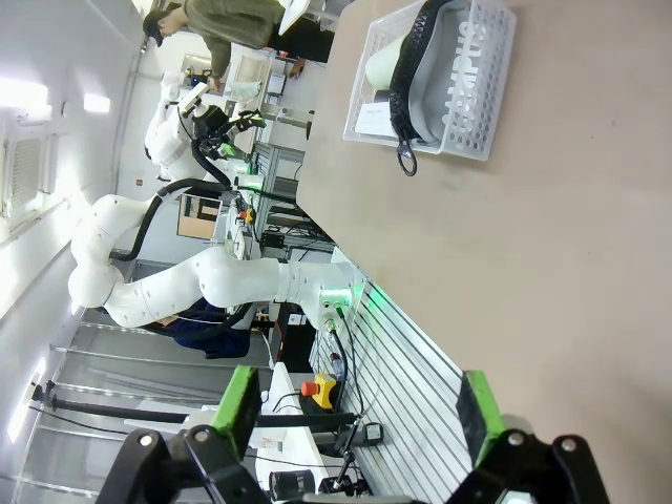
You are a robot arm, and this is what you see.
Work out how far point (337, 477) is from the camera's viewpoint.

Around 77.0cm.

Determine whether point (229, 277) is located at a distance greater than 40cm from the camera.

Yep.

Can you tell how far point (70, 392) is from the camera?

Around 268.8cm.

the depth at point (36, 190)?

Around 217.3cm.

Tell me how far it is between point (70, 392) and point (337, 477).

Around 315.6cm.

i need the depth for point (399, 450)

Around 70.4cm.

